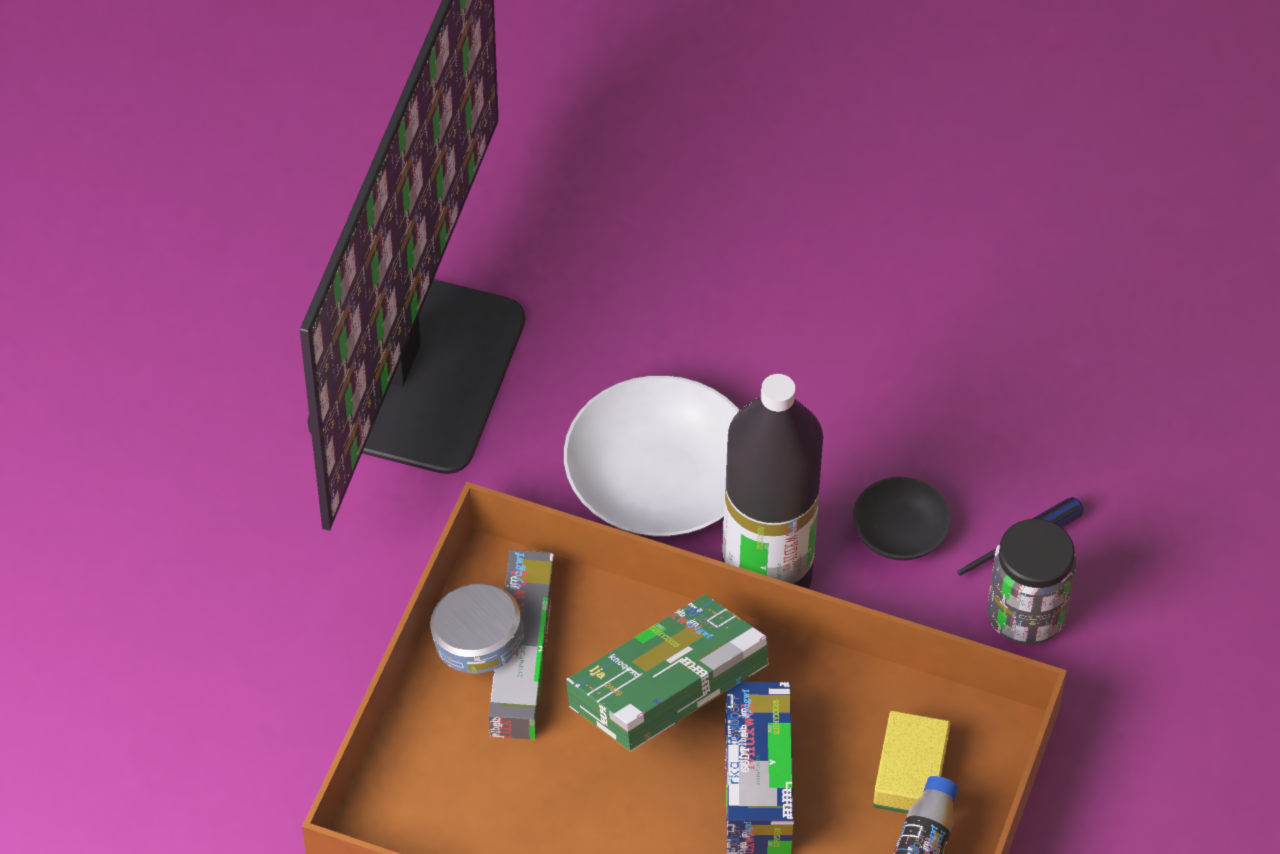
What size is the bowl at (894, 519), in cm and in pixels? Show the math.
Real size ~ 9.3 cm
Edge pixels: (853, 519), (949, 519)
Size in pixels = 949 - 853 = 96 px
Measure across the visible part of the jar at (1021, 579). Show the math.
Real size ~ 7.5 cm
Edge pixels: (992, 575), (1071, 587)
Size in pixels = sqrt((1071 - 992)**2 + (587 - 575)**2) = 80 px
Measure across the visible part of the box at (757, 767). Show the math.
Real size ~ 5.9 cm
Edge pixels: (726, 768), (791, 767)
Size in pixels = sqrt((791 - 726)**2 + (768 - 767)**2) = 65 px
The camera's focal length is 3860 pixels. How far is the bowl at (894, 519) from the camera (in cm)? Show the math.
Distance from the camera = focal length * real size / size in pixels = 3860 * 9.3 / 96 = 373.9 cm
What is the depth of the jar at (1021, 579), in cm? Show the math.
Distance from the camera = focal length * real size / size in pixels = 3860 * 7.5 / 80 = 361.9 cm
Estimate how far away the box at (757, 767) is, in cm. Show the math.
Distance from the camera = focal length * real size / size in pixels = 3860 * 5.9 / 65 = 350.4 cm
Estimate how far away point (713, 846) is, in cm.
356.1
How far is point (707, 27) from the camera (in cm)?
412.5
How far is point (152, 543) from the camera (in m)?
3.749
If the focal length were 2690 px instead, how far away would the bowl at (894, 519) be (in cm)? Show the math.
Distance from the camera = focal length * real size / size in pixels = 2690 * 9.3 / 96 = 260.6 cm
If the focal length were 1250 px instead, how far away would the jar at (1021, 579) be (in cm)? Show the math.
Distance from the camera = focal length * real size / size in pixels = 1250 * 7.5 / 80 = 117.2 cm
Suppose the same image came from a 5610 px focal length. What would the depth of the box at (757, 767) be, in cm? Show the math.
Distance from the camera = focal length * real size / size in pixels = 5610 * 5.9 / 65 = 509.2 cm
